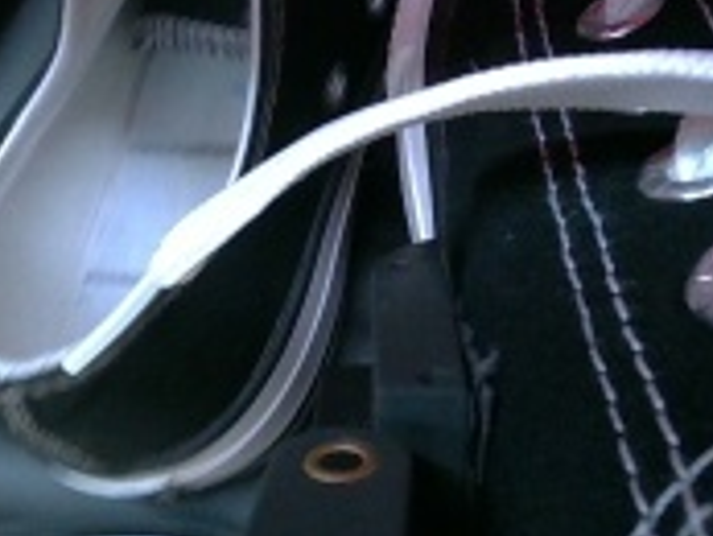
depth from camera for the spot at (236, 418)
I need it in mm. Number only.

167

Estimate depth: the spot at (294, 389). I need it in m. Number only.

0.167

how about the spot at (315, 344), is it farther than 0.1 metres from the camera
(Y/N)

Y

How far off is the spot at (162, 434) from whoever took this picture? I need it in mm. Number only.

166

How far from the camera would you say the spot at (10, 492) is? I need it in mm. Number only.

201

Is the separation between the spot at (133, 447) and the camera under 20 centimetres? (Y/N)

Y

